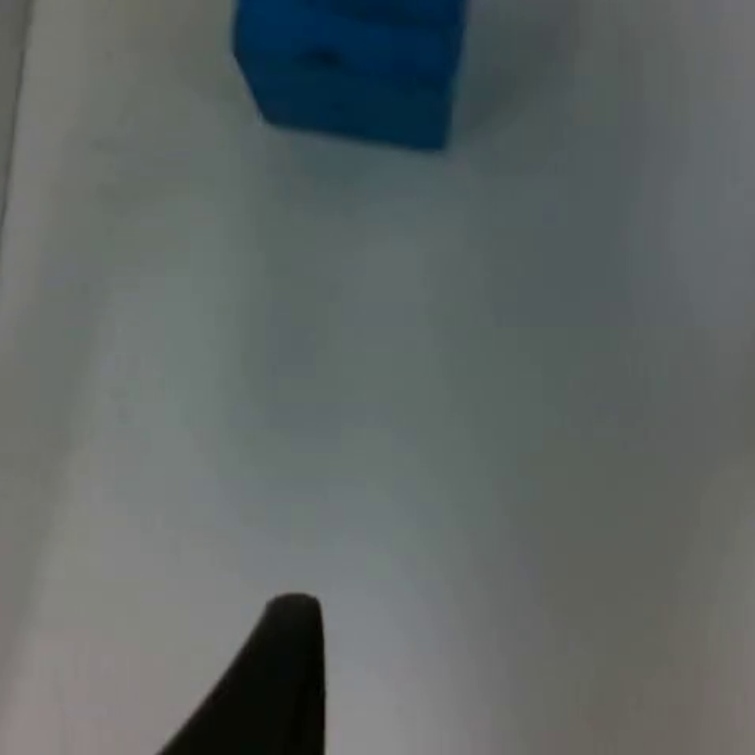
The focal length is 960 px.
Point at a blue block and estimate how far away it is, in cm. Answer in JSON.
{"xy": [353, 66], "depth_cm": 22.5}
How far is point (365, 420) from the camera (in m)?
0.265
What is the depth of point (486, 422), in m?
0.263
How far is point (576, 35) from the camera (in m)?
0.269
